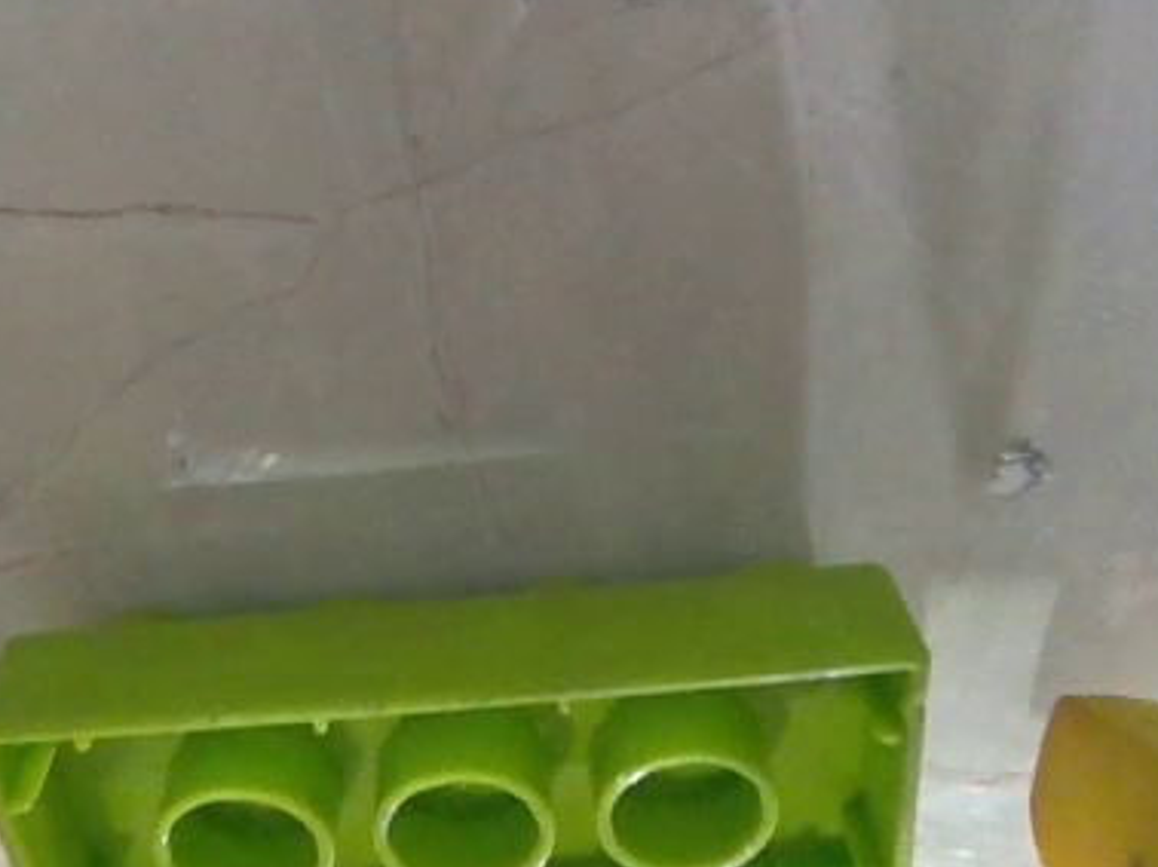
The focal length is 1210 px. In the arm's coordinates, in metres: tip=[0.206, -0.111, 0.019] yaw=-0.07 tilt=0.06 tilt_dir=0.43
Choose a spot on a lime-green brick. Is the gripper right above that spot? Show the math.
Lime-green brick: pixel (457, 813)
Going straight down, the gripper lands at: (507, 765)
Offset right in the picture ~ -0.004 m
Offset up in the picture ~ -0.001 m
Picture right, in the arm's axes = (cos(yaw), sin(yaw)) = (cos(-0.07), sin(-0.07)) = (0.998, -0.070)
Picture up, in the arm's axes = (-sin(yaw), cos(yaw)) = (0.070, 0.998)
Move = offset right * picture right + offset up * picture up = -0.004 * (0.998, -0.070) + (-0.001) * (0.070, 0.998) = (-0.004, -0.001) m
New position = tip + move = (0.206, -0.111) + (-0.004, -0.001) = (0.202, -0.112) m
Distance to move = sqrt((-0.004)**2 + (-0.001)**2) = 0.004 m
Lined up (within 0.02 m)? 0.004 < 0.02, so yes
